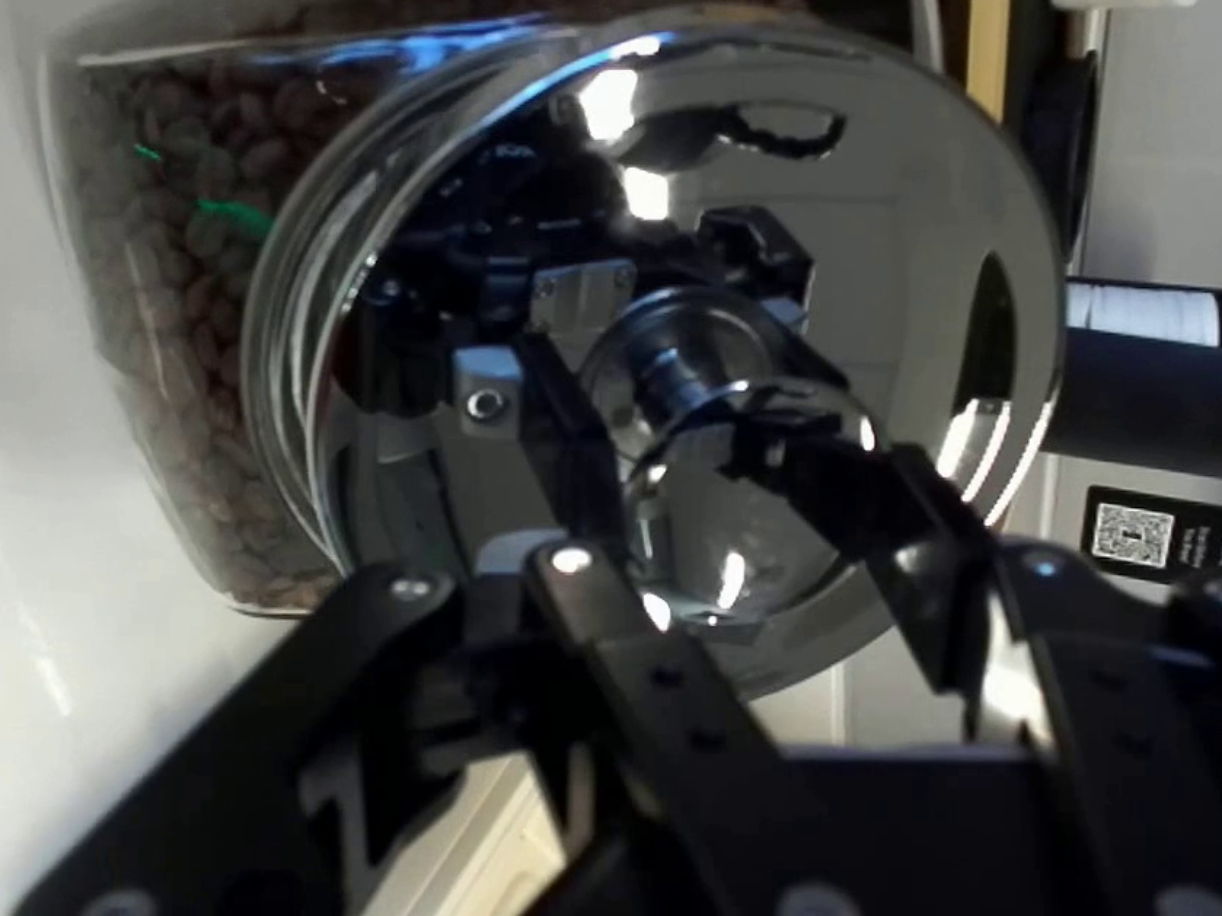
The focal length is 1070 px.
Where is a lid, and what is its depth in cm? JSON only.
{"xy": [730, 141], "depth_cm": 17.4}
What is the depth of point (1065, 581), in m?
0.12
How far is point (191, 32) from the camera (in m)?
0.20
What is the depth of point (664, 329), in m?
0.17
